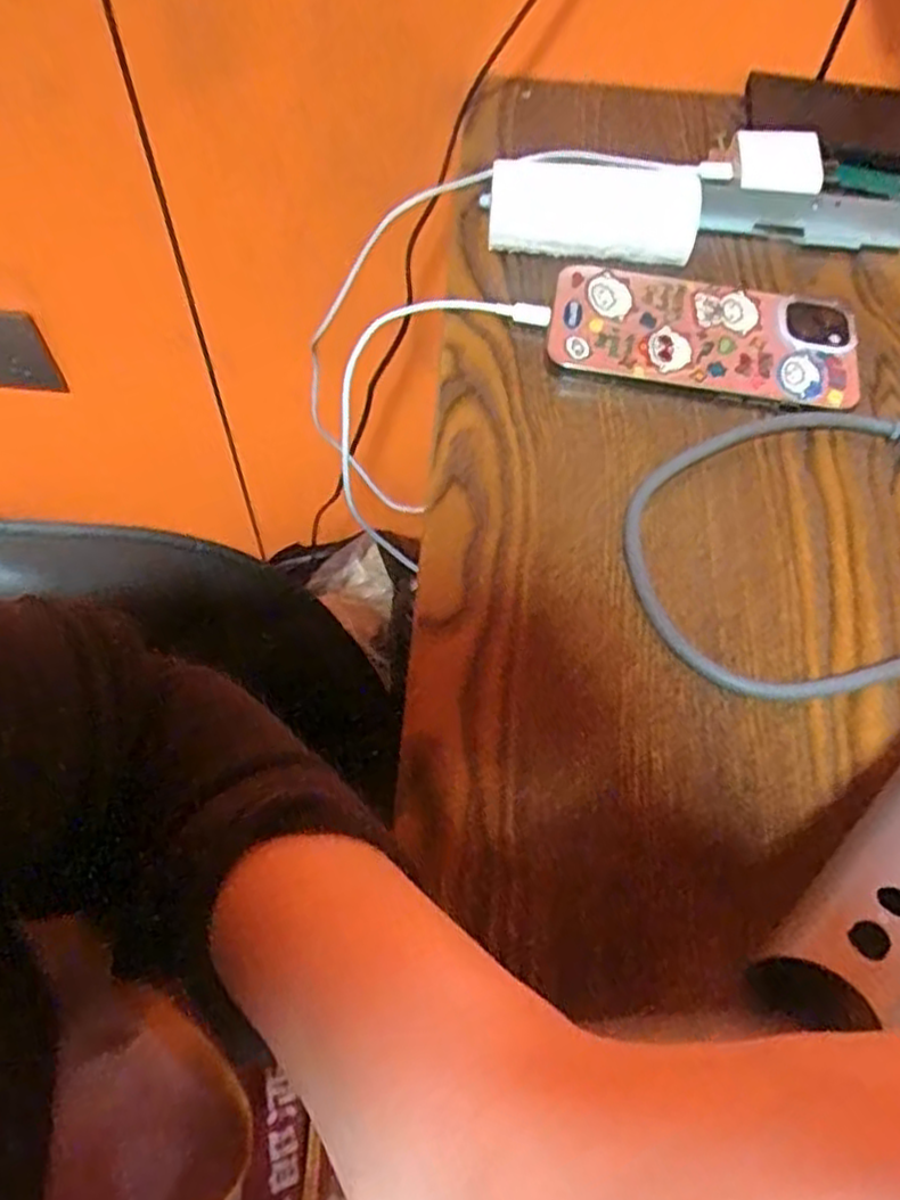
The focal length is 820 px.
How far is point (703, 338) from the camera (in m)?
0.378
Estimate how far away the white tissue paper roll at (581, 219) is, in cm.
40.3
